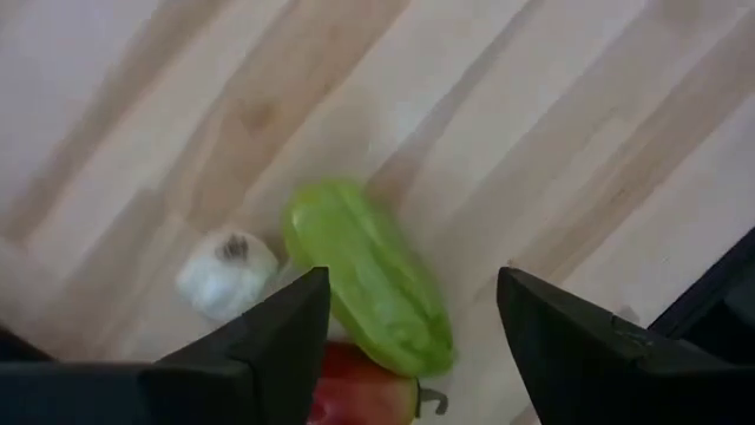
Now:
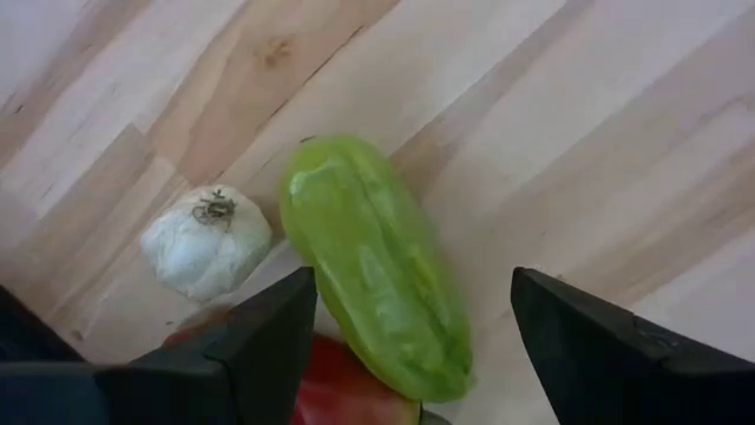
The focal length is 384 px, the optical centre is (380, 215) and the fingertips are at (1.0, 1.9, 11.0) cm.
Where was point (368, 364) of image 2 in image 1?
[370, 353]
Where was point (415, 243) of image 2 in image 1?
[397, 252]
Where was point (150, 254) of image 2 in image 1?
[187, 293]
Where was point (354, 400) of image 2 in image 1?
[363, 388]
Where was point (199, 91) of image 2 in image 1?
[198, 155]
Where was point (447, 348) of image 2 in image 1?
[431, 330]
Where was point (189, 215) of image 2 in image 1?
[212, 257]
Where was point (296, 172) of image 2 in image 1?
[296, 208]
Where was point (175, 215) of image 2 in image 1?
[201, 259]
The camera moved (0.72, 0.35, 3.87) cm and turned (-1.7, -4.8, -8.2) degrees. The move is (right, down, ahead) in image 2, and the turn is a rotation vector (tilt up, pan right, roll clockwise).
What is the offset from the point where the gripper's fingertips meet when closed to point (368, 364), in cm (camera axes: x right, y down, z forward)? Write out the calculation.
In image 1: (370, 353)
Lens distortion: small
Without the rotation = (370, 353) rotated by (1.7, 4.8, 8.2) degrees = (383, 340)
Shift in y = 340 − 364 = -24 px
Pixels from centre = 340 − 215 = 125 px
Depth = (focal length × move down − pixels from centre × move ahead) ÷ shift = (384 × 0.35 − 125 × 3.87) ÷ (-24) = (134.4 − 483.75) ÷ (-24) = -349.35 ÷ (-24) = 14.6 cm
Right of the camera = (x − centre x) × depth ÷ focal length = (368 − 380) × 14.6 ÷ 384 = -0.5 cm
Down from the camera = (y − centre y) × depth ÷ focal length = (364 − 215) × 14.6 ÷ 384 = 5.7 cm
Offset = (right, down, depth) − fingertips = (-0.5, 5.7, 14.6) − (1.0, 1.9, 11.0) = (-1.5, 3.8, 3.6) cm
If I closed now, would that point be between the fingertips? no
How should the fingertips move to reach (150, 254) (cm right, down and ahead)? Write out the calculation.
In image 1: (187, 293)
Lens distortion: small
Without the rotation = (187, 293) rotated by (1.7, 4.8, 8.2) degrees = (219, 254)
Shift in x = 219 − 150 = 69 px
Pixels from centre = 219 − 380 = -161 px
Depth = (focal length × move right − pixels from centre × move ahead) ÷ shift = (384 × 0.72 − (-161) × 3.87) ÷ 69 = (276.48 − (-623.07)) ÷ 69 = 899.55 ÷ 69 = 13.0 cm
Right of the camera = (x − centre x) × depth ÷ focal length = (150 − 380) × 13.0 ÷ 384 = -7.8 cm
Down from the camera = (y − centre y) × depth ÷ focal length = (254 − 215) × 13.0 ÷ 384 = 1.3 cm
Offset = (right, down, depth) − fingertips = (-7.8, 1.3, 13.0) − (1.0, 1.9, 11.0) = (-8.8, -0.6, 2.0) cm
If I closed now, would that point be between the fingertips? no
